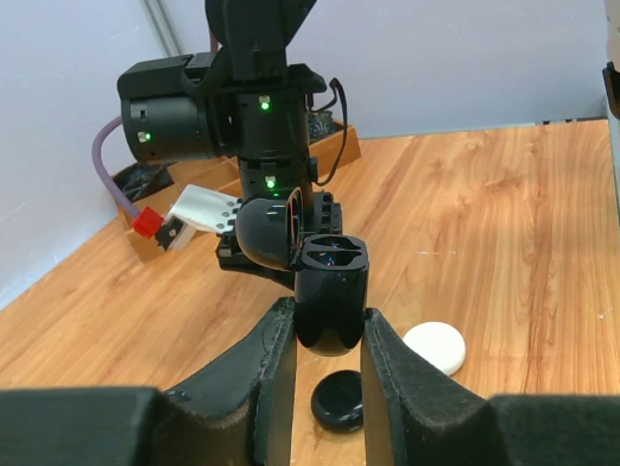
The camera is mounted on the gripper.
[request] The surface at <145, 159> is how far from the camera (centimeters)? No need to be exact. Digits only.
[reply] 35
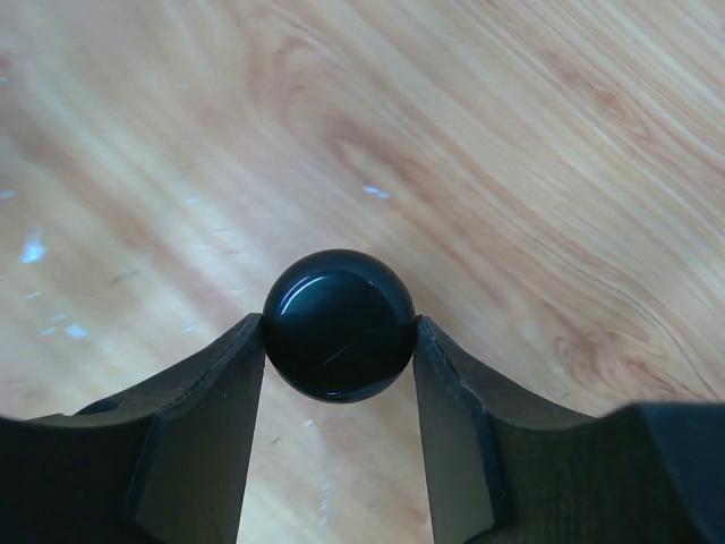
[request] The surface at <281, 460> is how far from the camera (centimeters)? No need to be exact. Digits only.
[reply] 20
